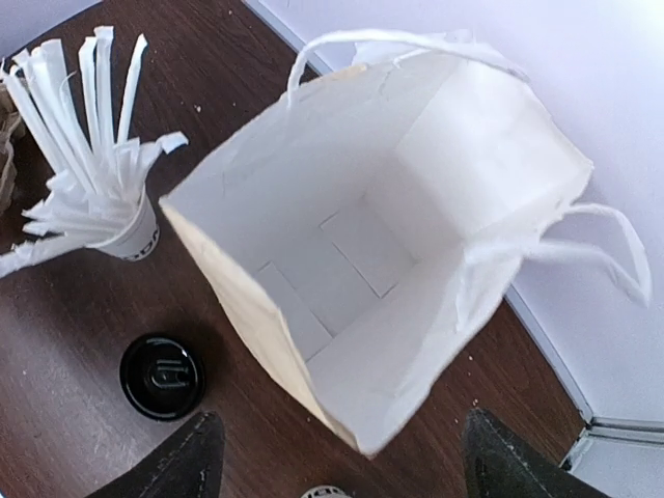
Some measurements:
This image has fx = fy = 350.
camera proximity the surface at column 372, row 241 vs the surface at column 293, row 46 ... The surface at column 372, row 241
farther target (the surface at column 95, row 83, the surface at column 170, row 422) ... The surface at column 170, row 422
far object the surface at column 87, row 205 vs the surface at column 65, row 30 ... The surface at column 65, row 30
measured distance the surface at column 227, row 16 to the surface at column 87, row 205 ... 48 cm
